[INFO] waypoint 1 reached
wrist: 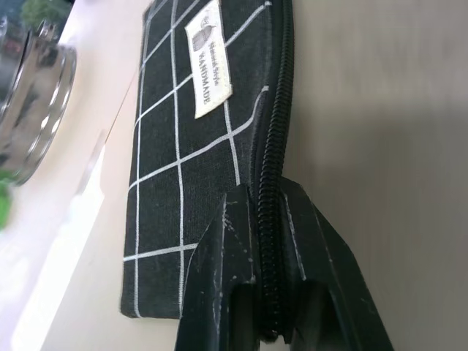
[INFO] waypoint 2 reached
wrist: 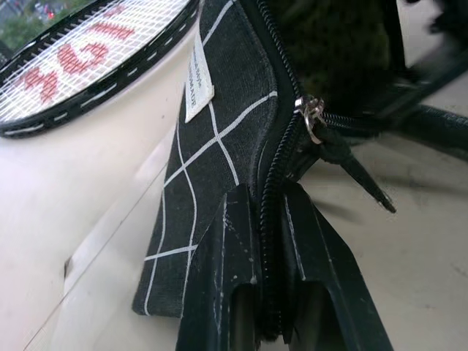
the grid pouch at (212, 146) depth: 13.1 cm
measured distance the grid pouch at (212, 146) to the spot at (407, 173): 9.6 cm
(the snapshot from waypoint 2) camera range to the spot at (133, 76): 29.2 cm
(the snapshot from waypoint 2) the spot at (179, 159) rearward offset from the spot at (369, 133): 3.7 cm
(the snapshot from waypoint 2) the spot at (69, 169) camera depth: 23.9 cm
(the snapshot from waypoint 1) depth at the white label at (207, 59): 14.9 cm
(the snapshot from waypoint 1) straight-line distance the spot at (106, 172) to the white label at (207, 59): 15.3 cm
